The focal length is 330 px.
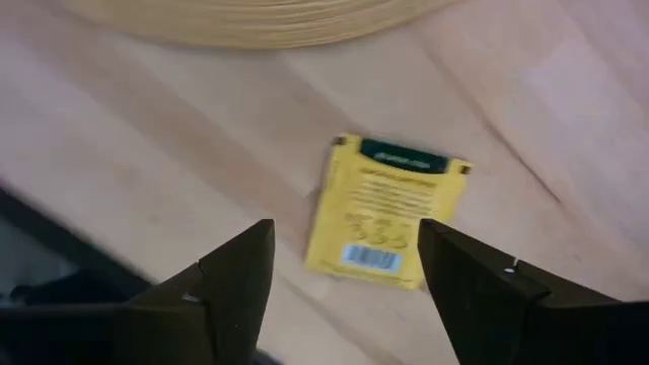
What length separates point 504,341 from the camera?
0.219ft

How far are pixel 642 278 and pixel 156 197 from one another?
260 millimetres

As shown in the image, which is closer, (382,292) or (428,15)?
(428,15)

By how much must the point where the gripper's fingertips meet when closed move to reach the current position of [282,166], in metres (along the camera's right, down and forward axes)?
(-0.030, -0.025, 0.048)

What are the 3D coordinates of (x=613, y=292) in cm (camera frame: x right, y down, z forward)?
(16.0, 6.1, 17.9)

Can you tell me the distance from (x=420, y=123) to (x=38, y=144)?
0.182 m

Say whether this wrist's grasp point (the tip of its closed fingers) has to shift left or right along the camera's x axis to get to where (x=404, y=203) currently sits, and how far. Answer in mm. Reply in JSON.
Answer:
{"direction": "right", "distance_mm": 29}

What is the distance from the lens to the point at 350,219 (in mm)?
164

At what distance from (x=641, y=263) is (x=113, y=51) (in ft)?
0.917

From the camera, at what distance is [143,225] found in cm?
17.2

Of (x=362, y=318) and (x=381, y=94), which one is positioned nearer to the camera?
(x=381, y=94)

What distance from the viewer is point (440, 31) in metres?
0.134

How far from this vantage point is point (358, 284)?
7.11 inches

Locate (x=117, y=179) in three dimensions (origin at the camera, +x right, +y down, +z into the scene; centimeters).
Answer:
(-10.2, 0.0, 16.3)

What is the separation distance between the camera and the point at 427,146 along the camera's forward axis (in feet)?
0.499

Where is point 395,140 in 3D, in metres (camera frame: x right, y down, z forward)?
(0.034, -0.019, 0.151)

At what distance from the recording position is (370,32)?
136 millimetres

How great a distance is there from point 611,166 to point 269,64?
0.543ft

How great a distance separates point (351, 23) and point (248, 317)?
0.116 m

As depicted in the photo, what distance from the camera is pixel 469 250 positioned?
3.20 inches

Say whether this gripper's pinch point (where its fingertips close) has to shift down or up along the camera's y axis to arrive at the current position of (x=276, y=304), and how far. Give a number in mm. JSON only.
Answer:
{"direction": "down", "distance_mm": 52}

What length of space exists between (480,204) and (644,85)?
8.3 centimetres

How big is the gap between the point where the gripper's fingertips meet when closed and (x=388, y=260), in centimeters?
7.0

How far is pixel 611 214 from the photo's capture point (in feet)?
0.531

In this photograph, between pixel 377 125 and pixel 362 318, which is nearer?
pixel 377 125
